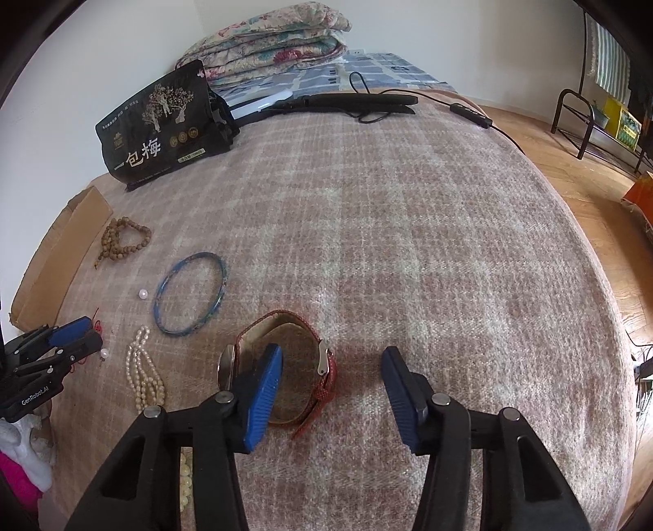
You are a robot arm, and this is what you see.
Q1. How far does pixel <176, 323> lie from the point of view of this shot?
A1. Approximately 15.4 centimetres

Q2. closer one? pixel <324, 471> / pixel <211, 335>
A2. Pixel <324, 471>

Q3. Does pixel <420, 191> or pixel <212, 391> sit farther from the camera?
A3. Pixel <420, 191>

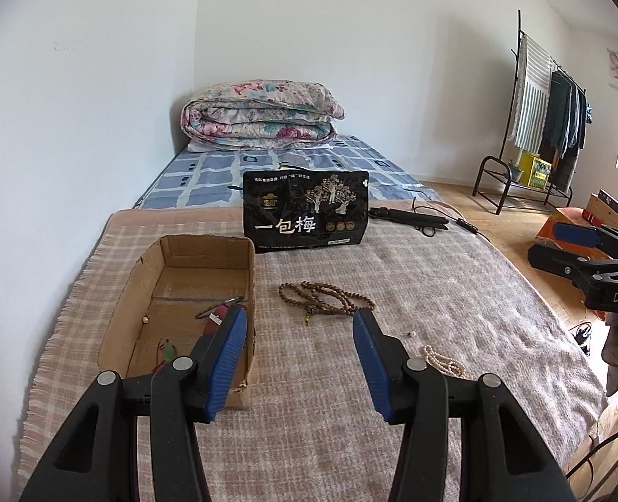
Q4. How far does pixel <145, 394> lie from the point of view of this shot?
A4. Approximately 6.3 centimetres

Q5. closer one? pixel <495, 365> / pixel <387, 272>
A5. Pixel <495, 365>

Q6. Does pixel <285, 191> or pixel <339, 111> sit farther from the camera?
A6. Pixel <339, 111>

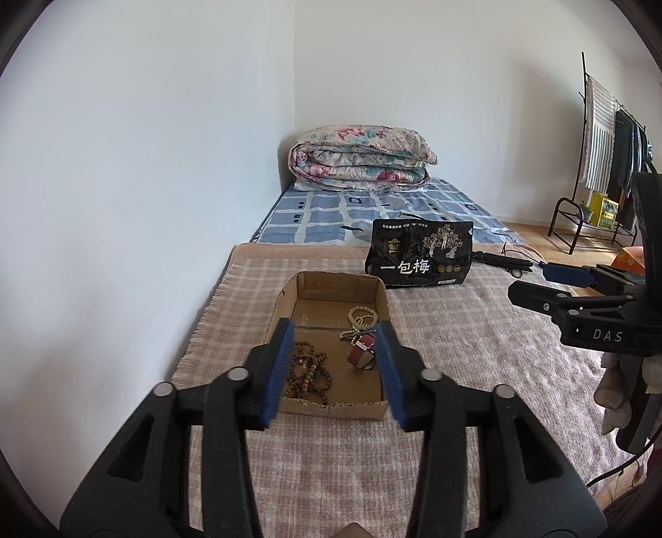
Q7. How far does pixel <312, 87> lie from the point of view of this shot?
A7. Approximately 136.0 centimetres

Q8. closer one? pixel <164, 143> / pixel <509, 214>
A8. Pixel <164, 143>

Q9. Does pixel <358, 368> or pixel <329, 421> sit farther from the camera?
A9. Pixel <358, 368>

